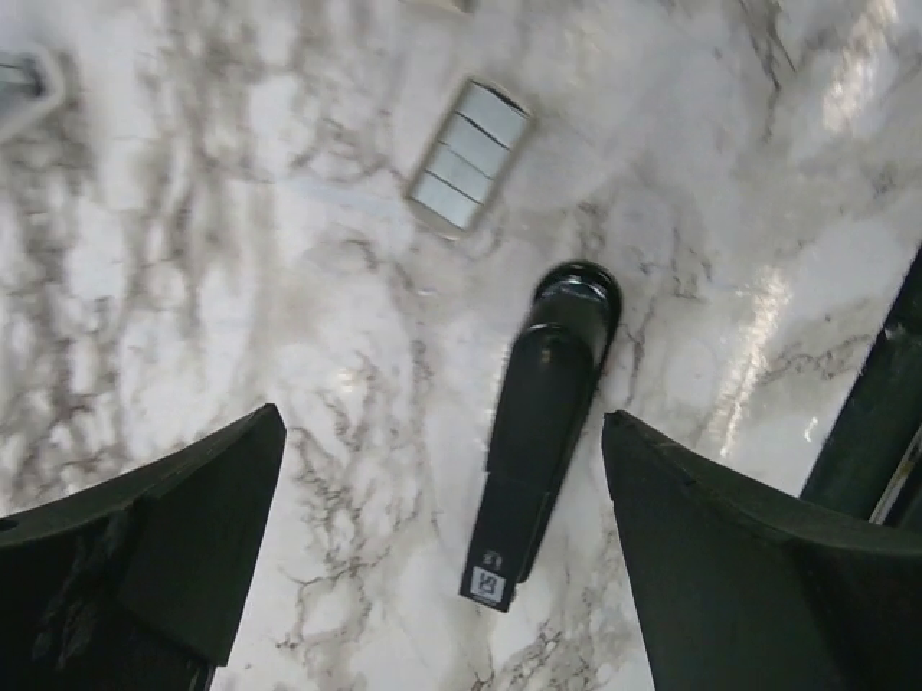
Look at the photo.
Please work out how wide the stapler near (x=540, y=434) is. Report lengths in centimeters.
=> 2.8 cm
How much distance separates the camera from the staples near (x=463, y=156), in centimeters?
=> 22.1 cm
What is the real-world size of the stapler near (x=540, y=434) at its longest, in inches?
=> 5.9 in
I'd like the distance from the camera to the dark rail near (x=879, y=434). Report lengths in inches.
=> 8.4 in
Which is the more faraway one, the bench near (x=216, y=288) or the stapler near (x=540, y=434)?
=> The bench
